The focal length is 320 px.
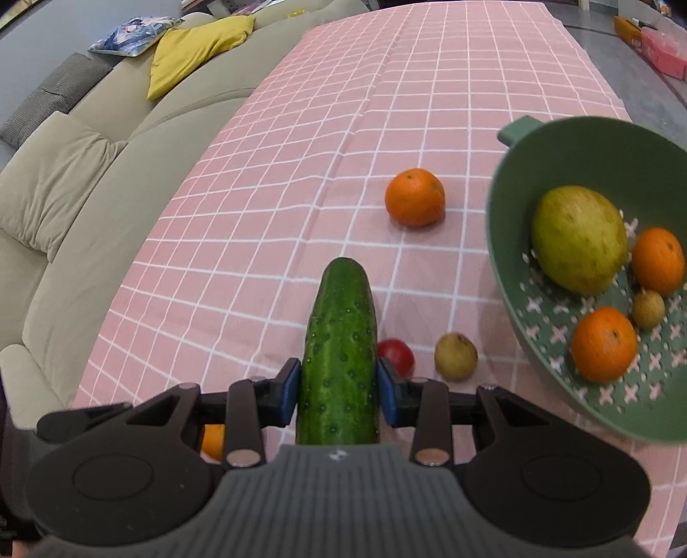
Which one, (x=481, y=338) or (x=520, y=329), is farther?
(x=481, y=338)

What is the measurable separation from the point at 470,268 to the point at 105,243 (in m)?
0.584

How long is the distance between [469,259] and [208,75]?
0.976 meters

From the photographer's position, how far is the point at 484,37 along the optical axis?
0.384m

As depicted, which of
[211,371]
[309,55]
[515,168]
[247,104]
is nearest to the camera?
[515,168]

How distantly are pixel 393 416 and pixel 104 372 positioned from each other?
386mm

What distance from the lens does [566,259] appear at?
0.148 meters

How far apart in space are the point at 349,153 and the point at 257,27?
50.92 inches

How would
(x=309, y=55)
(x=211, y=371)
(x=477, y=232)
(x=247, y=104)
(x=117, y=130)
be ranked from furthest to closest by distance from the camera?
(x=117, y=130) > (x=309, y=55) > (x=247, y=104) > (x=211, y=371) > (x=477, y=232)

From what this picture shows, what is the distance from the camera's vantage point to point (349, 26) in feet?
1.985

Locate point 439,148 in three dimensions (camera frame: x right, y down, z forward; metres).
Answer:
(0.098, -0.137, 0.284)

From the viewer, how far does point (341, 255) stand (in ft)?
0.860

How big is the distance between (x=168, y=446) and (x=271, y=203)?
30.6 centimetres

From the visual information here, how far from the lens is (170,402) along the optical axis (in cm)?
7.9

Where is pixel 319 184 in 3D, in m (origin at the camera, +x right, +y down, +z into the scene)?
(-0.019, -0.104, 0.312)

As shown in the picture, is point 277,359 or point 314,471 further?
point 277,359

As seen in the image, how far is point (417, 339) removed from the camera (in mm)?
207

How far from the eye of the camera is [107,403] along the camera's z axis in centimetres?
29.3

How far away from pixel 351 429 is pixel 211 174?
435 mm

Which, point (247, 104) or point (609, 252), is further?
point (247, 104)

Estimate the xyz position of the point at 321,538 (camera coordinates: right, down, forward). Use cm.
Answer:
(-0.2, 3.5, 3.5)

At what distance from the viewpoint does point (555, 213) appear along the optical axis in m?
0.151

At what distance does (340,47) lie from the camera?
53.2 centimetres
